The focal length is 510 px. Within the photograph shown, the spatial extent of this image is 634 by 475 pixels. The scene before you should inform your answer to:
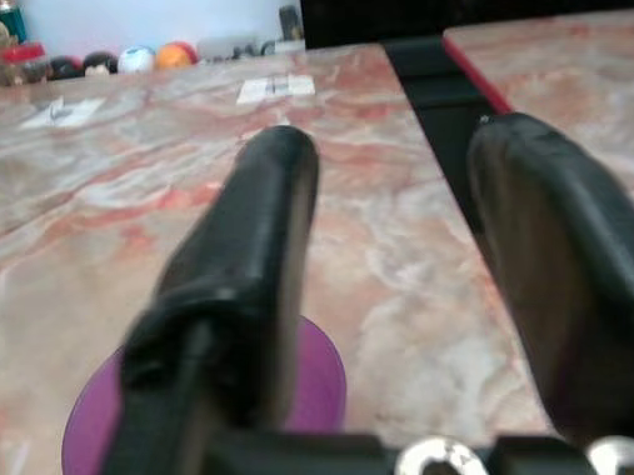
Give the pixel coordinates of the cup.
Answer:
(94, 441)

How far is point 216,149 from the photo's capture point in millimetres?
519

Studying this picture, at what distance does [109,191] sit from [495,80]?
0.43 m

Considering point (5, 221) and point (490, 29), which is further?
point (490, 29)

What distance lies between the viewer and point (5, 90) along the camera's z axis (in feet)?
2.81

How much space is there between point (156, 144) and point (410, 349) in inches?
15.83

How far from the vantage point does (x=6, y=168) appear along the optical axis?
540 millimetres

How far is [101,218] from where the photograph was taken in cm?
41.6

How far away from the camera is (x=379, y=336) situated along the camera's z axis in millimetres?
269

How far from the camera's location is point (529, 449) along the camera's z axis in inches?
2.08

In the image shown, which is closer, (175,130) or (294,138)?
(294,138)

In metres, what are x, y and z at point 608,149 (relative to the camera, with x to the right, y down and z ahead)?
(0.231, -0.070, 0.388)

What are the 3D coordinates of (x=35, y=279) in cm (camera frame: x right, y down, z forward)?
(-19.7, 2.9, 34.9)

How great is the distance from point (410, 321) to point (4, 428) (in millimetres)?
208

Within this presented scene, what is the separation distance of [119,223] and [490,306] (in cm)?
29.1

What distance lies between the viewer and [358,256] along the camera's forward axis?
333mm

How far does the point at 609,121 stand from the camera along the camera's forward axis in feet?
1.42

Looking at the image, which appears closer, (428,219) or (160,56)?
(428,219)
